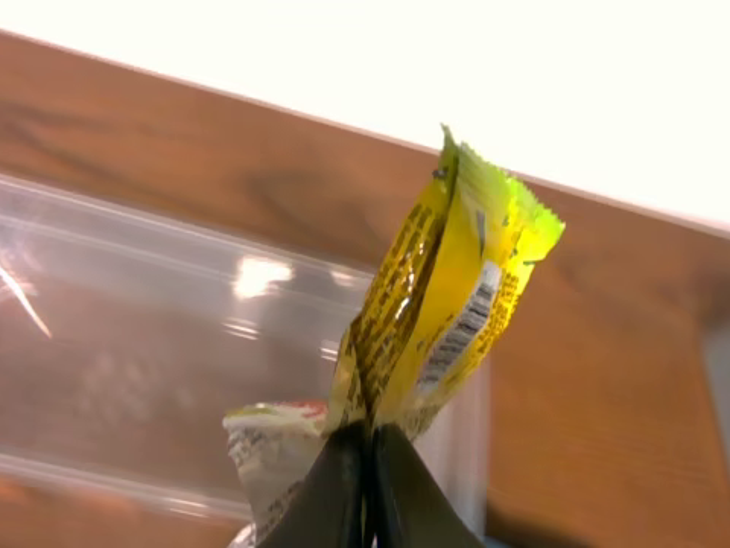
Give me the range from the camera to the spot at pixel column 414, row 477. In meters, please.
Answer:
Depth: 0.071 meters.
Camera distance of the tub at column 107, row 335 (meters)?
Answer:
Around 0.324 meters.
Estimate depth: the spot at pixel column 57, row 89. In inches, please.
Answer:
Estimated at 16.3 inches.
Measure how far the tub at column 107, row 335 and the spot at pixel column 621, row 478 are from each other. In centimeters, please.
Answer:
About 38.0 centimeters, straight-line.
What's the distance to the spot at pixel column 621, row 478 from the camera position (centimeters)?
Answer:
Maybe 36.4 centimeters.
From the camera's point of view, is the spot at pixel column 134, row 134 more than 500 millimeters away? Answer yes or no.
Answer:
No
